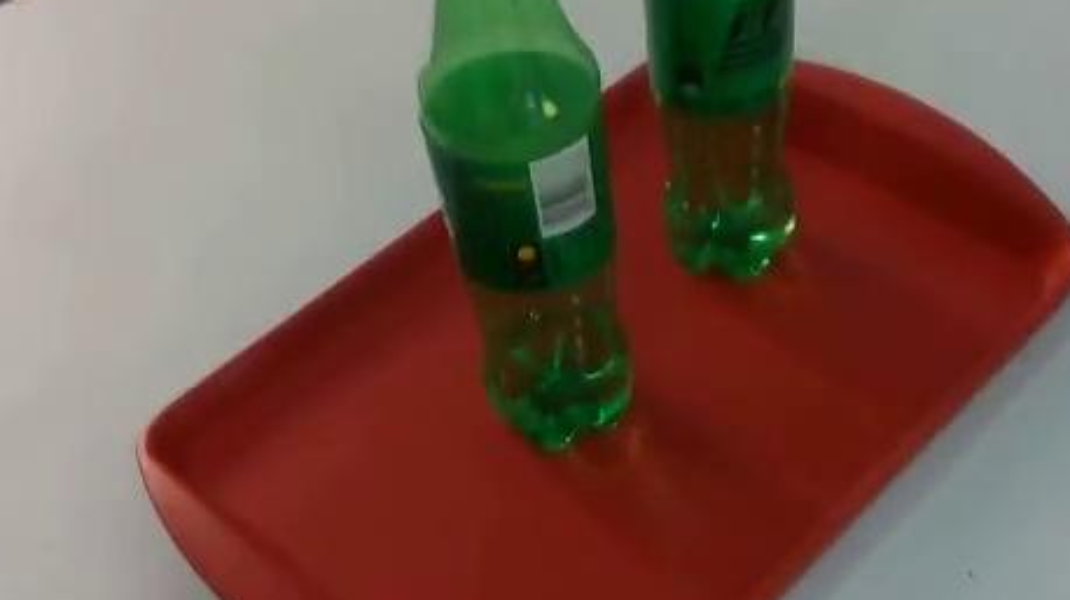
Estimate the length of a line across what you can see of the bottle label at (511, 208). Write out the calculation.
True size: about 5.7 cm
Endpoints: (448, 215), (608, 198)
Size in pixels = sqrt((608 - 448)^2 + (215 - 198)^2) = 161 px
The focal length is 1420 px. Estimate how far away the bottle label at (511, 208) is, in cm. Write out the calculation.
Distance from the camera = focal length * true size / size in pixels = 1420 * 5.7 / 161 = 50.3 cm
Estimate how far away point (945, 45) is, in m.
0.752
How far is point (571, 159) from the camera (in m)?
0.478
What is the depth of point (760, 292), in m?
0.641
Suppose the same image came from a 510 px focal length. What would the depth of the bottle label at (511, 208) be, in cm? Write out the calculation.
Distance from the camera = focal length * true size / size in pixels = 510 * 5.7 / 161 = 18.1 cm
